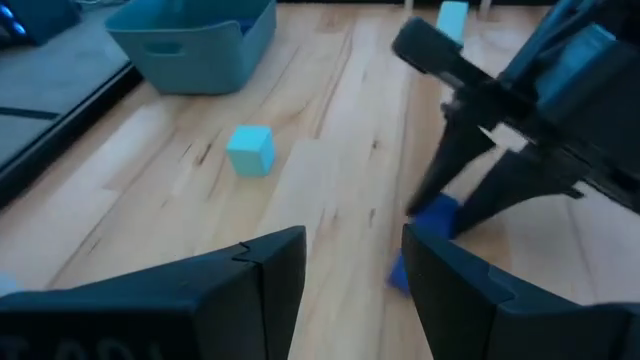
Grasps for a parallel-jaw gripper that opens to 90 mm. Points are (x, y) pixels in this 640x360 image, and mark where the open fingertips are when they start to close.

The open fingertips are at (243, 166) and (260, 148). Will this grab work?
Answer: No

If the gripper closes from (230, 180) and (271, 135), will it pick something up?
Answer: Yes

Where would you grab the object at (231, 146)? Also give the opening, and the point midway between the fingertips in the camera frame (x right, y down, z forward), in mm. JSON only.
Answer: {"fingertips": [[220, 166], [282, 168]], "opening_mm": 55, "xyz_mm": [-61, -14, 274]}

